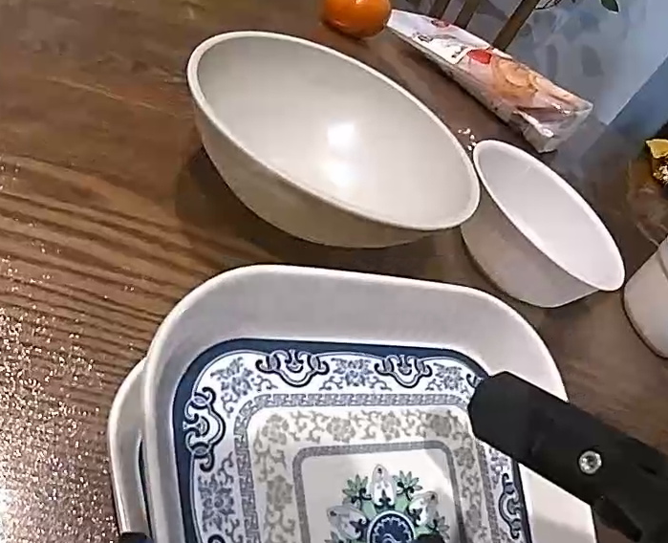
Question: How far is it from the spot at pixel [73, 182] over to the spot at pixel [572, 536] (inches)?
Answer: 9.2 inches

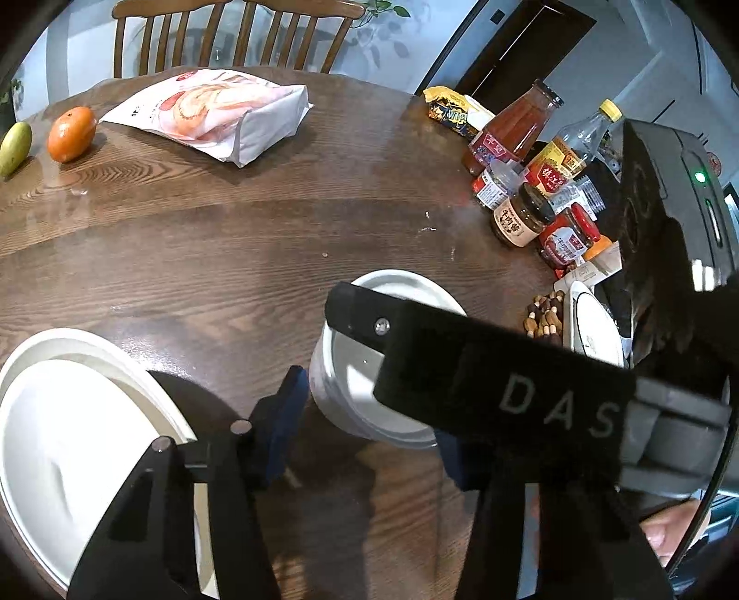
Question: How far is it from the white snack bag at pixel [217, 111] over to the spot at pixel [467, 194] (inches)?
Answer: 11.5 inches

